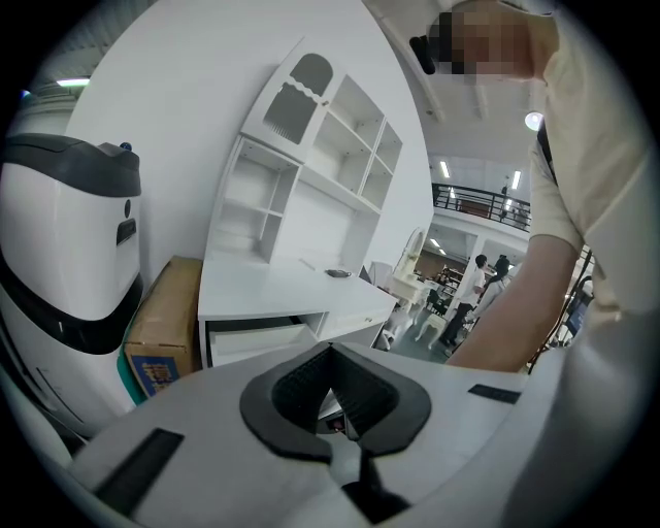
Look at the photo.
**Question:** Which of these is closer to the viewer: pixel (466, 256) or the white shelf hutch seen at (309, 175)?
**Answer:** white shelf hutch seen at (309, 175)

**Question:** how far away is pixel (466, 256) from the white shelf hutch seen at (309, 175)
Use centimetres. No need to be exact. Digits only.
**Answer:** 623

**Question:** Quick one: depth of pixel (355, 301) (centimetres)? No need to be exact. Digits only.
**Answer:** 70

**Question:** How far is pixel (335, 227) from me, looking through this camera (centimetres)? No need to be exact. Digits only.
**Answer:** 121

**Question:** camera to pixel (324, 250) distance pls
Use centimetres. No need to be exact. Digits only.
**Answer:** 122

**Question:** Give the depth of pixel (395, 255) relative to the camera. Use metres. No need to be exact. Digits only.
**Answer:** 2.03

